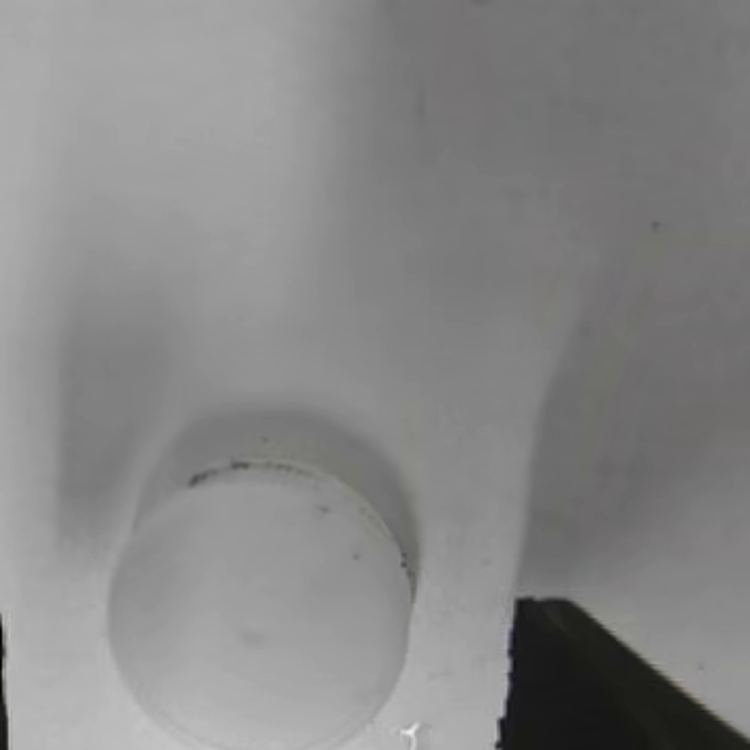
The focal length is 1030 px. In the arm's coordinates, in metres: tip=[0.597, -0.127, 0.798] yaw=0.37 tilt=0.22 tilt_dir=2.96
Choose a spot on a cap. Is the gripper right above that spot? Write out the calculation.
Cap: at (260, 612)
Going straight down, the gripper lands at: (288, 595)
Error right in the image ≈ -0.003 m
Error up in the image ≈ -0.003 m
Image right, in the arm's axes = (cos(yaw), sin(yaw)) = (cos(0.37), sin(0.37)) = (0.932, 0.362)
Image up, in the arm's axes = (-sin(yaw), cos(yaw)) = (-0.362, 0.932)
Move = error right × image right + error up × image up = -0.003 × (0.932, 0.362) + (-0.003) × (-0.362, 0.932) = (-0.002, -0.004) m
Target = tip + move = (0.597, -0.127) + (-0.002, -0.004) = (0.595, -0.131) m
Length of the move = √((-0.002)² + (-0.004)²) = 0.004 m
Lined up (within 0.02 m)? 0.004 < 0.02, so yes
